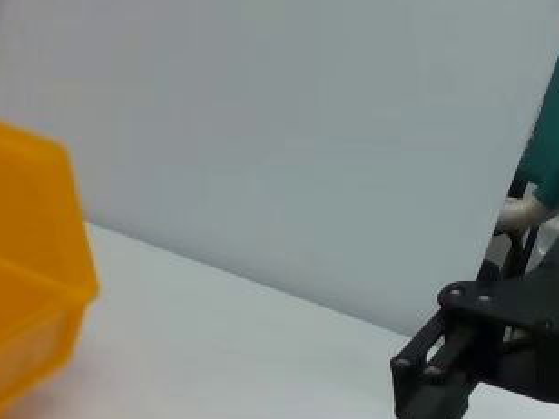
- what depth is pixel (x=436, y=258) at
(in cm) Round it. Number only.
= 80
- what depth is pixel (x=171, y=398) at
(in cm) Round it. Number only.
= 57
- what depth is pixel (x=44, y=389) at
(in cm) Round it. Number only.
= 53
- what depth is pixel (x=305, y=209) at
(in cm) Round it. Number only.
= 81
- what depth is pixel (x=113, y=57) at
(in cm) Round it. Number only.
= 82
